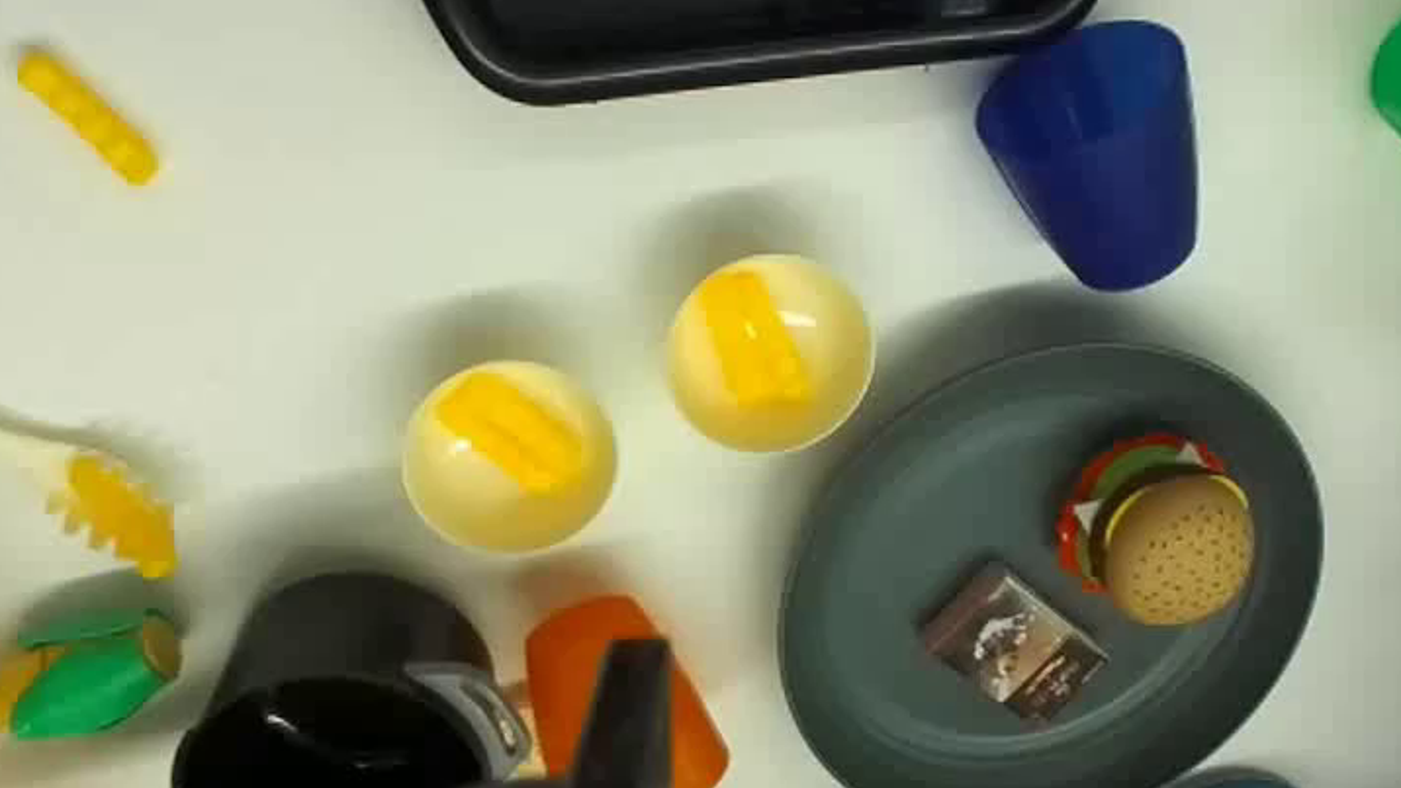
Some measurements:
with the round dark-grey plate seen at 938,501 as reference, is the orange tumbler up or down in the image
down

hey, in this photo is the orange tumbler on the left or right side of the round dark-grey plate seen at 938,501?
left

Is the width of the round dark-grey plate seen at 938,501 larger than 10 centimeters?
yes

